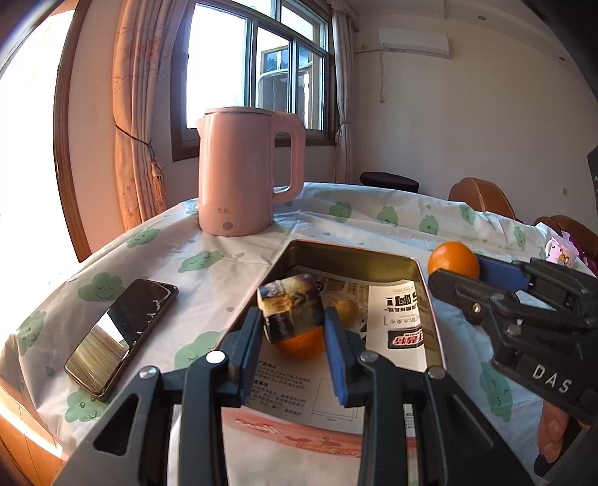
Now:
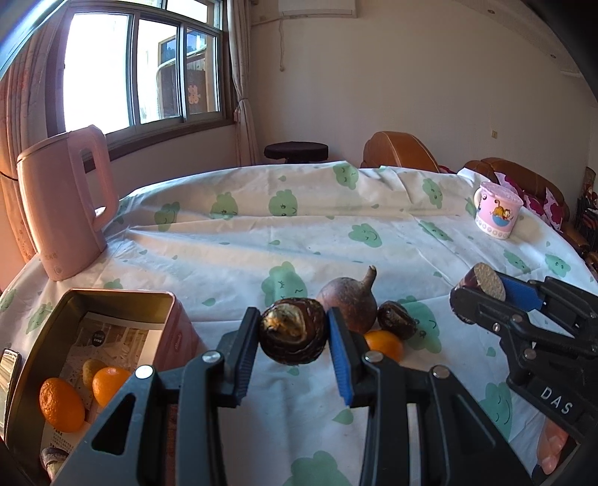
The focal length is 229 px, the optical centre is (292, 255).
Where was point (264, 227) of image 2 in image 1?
[420, 238]
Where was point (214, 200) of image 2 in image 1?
[380, 210]
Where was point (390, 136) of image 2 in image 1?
[477, 183]
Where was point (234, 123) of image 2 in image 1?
[334, 145]
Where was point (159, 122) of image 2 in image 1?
hidden
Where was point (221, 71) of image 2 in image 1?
[326, 92]
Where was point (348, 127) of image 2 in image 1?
[437, 168]
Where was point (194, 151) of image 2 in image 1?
hidden
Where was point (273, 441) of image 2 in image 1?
[469, 352]
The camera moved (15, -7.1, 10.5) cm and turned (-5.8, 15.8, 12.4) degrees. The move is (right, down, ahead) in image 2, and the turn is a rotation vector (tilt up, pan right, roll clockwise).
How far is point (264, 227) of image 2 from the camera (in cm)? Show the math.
Match in image 1: (420, 238)
Lens distortion: too large to triangulate
Depth ≈ 31.5 cm
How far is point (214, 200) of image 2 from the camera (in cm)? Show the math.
Match in image 1: (380, 210)
Lens distortion: too large to triangulate
Depth ≈ 33.7 cm
